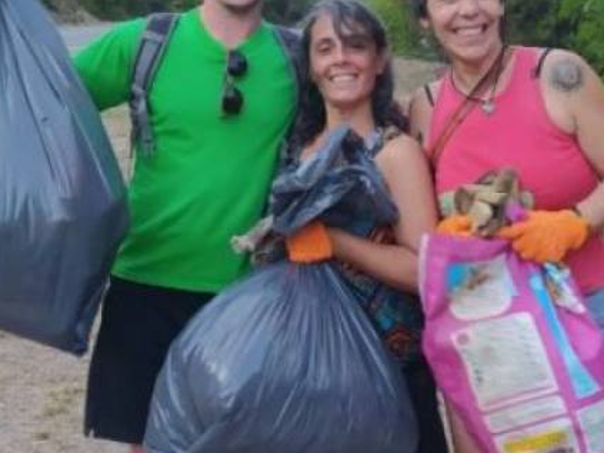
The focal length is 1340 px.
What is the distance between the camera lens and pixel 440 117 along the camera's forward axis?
9.00 feet

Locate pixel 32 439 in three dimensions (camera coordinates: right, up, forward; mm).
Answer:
(-931, -734, 4607)

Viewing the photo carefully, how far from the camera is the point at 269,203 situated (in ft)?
9.07

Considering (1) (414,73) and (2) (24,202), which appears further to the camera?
(1) (414,73)

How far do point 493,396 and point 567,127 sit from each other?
0.55 metres

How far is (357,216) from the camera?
2690 mm

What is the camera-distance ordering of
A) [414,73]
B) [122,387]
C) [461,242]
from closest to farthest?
[461,242] < [122,387] < [414,73]

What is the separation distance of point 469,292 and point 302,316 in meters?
0.33

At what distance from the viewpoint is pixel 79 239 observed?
8.63ft

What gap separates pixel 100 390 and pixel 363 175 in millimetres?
834

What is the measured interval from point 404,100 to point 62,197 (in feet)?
2.79

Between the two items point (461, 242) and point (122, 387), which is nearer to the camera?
point (461, 242)

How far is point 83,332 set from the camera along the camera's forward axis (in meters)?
2.75

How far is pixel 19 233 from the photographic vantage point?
2593 mm

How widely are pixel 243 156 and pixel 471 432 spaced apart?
740mm

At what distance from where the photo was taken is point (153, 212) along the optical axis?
287cm

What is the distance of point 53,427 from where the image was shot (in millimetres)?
4726

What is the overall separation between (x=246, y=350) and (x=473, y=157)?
1.93 feet

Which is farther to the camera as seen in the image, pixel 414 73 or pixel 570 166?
pixel 414 73

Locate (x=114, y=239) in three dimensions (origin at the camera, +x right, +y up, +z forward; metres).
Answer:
(-0.38, -0.03, 2.72)

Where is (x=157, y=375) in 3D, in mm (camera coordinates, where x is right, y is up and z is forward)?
(-320, -330, 2972)

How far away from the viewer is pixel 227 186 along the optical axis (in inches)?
111

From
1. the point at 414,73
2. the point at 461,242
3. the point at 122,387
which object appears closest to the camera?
the point at 461,242
